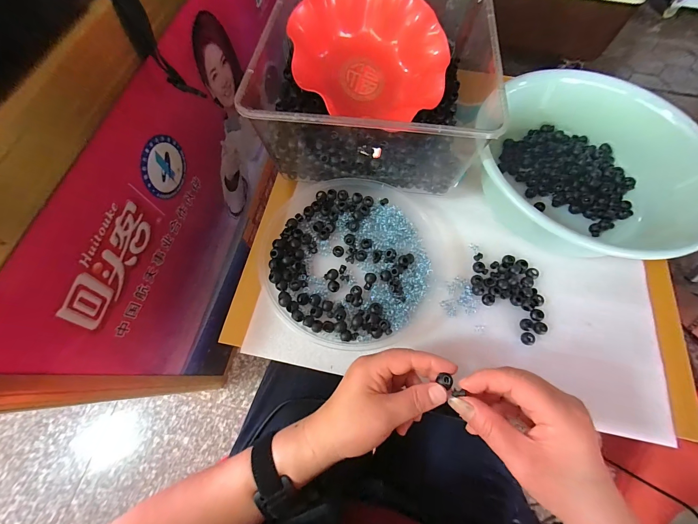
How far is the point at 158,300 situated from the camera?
18.97 inches

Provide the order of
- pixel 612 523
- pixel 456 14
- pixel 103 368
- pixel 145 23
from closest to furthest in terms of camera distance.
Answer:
pixel 612 523 < pixel 145 23 < pixel 103 368 < pixel 456 14

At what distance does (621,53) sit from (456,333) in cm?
196.0

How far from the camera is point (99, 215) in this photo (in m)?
0.349

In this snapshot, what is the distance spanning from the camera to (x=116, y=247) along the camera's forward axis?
0.384 m

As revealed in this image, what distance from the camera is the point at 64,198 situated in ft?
0.988

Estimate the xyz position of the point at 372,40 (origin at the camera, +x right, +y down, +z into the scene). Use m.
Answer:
(0.038, -0.356, 0.476)

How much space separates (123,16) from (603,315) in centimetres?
66.4

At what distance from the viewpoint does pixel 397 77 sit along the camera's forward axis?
0.482 m

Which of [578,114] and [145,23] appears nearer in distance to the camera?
[145,23]

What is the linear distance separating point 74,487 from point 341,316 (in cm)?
92.6

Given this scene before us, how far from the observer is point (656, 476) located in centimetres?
47.8

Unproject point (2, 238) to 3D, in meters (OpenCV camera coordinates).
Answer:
(-0.296, -0.020, 0.252)

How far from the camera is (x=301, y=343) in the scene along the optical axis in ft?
1.196

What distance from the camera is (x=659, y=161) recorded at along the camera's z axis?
0.422 meters

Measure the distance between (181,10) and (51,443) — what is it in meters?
1.063

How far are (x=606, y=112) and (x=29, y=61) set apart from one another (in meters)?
0.695

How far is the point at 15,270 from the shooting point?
271 mm

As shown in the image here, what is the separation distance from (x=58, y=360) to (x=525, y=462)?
481 millimetres

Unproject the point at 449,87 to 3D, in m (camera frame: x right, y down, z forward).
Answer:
(0.162, -0.280, 0.473)

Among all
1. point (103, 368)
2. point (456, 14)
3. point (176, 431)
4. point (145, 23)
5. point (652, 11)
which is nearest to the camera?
point (145, 23)

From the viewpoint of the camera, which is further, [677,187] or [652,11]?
[652,11]

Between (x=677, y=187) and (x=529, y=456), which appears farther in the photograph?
(x=677, y=187)
